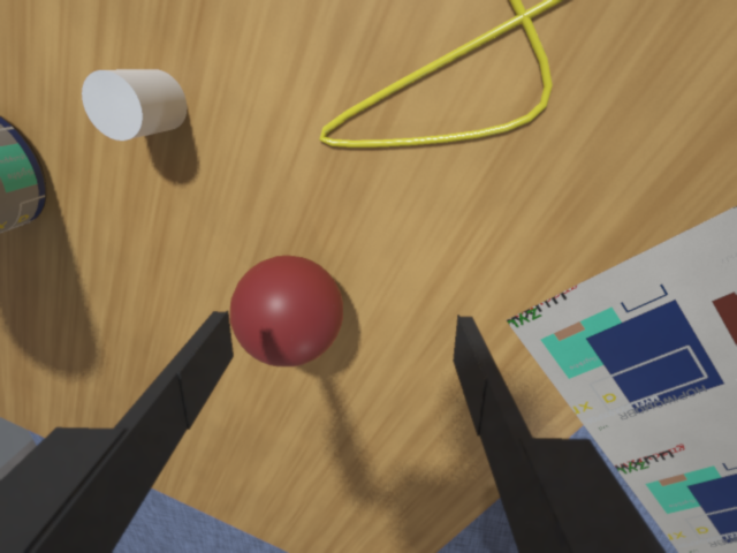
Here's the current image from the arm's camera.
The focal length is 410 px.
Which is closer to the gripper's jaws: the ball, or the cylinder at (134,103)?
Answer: the ball
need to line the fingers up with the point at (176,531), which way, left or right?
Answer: left
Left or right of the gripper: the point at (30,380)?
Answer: left
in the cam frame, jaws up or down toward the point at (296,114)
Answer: up
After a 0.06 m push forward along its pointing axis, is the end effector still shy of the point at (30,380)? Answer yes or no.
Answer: yes
